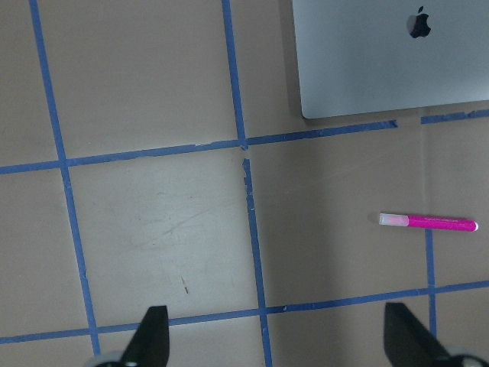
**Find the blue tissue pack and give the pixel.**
not found

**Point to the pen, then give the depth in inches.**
<428, 222>, 19 in

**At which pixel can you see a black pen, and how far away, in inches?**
not visible

